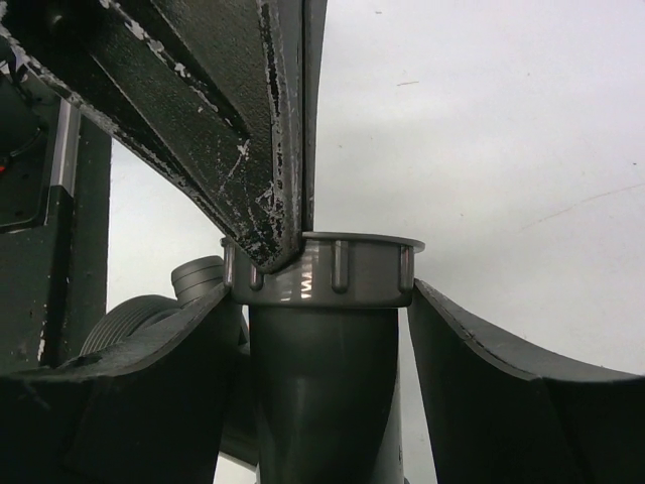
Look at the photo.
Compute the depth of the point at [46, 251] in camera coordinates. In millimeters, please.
313
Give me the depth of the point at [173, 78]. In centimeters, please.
8.9
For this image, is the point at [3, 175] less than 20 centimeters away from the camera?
nope
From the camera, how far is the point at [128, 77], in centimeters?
9.1
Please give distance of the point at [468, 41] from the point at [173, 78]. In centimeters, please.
49.8
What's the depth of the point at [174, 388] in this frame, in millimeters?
84
